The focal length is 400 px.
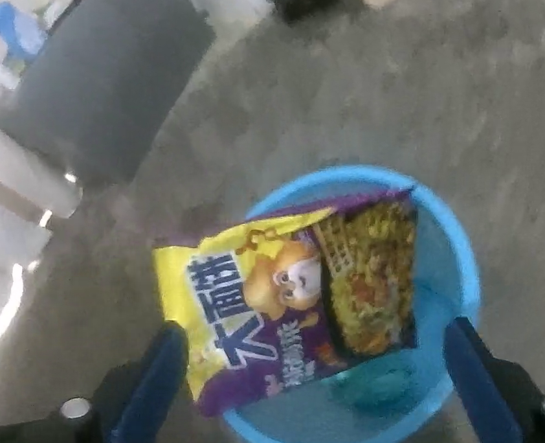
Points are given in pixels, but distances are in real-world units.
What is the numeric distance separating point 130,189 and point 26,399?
66.0 cm

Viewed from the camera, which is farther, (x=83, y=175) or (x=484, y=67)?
(x=83, y=175)

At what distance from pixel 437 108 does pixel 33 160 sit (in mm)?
1074

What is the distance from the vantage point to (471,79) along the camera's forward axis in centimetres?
55.0

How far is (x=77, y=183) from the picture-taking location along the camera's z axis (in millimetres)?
1165

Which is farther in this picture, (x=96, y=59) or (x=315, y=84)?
(x=96, y=59)

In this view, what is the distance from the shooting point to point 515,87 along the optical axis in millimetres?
500

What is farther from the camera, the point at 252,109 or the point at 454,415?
the point at 252,109

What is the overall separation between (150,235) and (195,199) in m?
0.13

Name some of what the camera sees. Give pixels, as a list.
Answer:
- bin (443, 266)

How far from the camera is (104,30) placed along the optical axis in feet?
2.77

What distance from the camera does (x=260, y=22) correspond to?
988 millimetres

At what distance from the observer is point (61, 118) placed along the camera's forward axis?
0.81 metres

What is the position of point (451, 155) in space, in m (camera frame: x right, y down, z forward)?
(0.249, -0.094, 0.516)

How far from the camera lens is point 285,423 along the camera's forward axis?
321mm

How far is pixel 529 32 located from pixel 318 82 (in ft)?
1.35

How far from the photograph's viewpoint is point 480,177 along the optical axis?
47.8 cm

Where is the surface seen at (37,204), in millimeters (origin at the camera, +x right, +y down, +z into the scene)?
(-736, -55, 1089)
